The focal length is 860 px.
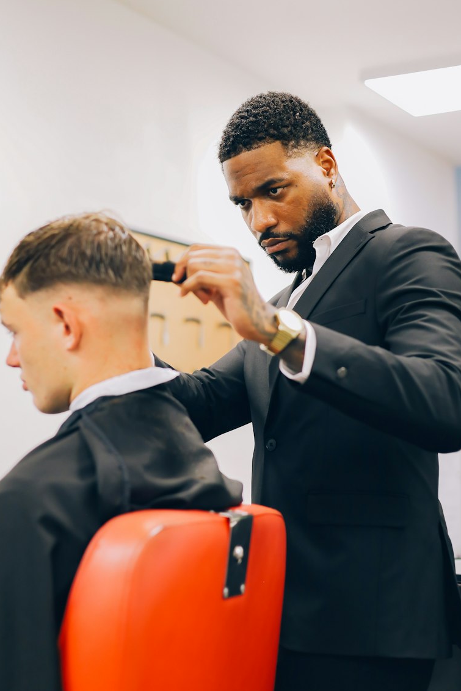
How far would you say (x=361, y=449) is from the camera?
58.3 inches

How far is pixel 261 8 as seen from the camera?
13.0ft

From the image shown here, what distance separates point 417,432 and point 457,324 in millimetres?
229

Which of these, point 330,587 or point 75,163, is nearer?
point 330,587

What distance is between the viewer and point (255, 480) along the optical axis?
64.9 inches

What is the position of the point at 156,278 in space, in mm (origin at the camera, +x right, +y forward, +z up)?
(-124, 1426, 112)

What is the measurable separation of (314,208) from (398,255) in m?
0.31

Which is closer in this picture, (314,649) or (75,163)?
(314,649)

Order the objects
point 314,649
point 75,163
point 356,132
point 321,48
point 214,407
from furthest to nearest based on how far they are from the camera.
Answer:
1. point 356,132
2. point 321,48
3. point 75,163
4. point 214,407
5. point 314,649

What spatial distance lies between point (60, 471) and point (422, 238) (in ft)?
2.51

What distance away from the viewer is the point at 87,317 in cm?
133

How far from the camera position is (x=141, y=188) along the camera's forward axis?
3.96 meters

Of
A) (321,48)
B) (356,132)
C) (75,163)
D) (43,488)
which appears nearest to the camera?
(43,488)

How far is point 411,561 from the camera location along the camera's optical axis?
4.70ft

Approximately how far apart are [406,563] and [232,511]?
350mm

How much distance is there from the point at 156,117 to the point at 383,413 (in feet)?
10.3

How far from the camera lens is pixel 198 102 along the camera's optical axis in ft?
14.3

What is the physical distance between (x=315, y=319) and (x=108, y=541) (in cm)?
67

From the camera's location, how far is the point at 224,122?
4.52m

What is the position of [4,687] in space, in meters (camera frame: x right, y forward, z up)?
(-0.29, 1.10, -0.44)

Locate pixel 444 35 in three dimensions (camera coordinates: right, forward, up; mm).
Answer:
(1071, 4280, 1558)

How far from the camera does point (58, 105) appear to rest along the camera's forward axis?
354cm
